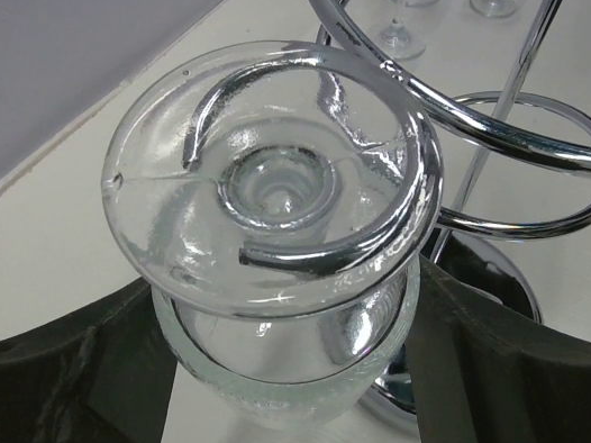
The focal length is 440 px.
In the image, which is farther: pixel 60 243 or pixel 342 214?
pixel 60 243

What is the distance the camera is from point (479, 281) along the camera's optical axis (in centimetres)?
29.9

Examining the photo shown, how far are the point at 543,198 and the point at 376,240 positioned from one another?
1.107 ft

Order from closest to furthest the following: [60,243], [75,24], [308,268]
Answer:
[308,268], [60,243], [75,24]

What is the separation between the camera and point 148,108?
93mm

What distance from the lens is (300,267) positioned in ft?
0.257

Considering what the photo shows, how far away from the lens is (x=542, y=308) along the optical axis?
0.987 ft

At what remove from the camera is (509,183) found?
1.196 feet

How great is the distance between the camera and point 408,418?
0.253m

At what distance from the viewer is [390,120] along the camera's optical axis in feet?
0.287

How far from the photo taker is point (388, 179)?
0.274 ft

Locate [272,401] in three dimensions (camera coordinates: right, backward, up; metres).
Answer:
(-0.005, -0.107, -0.043)

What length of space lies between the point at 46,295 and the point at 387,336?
293 mm

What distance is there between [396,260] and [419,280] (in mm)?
40

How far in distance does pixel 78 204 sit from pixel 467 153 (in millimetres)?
336

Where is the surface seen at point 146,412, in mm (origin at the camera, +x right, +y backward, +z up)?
(-32, -96, -40)

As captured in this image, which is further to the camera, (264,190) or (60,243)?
(60,243)
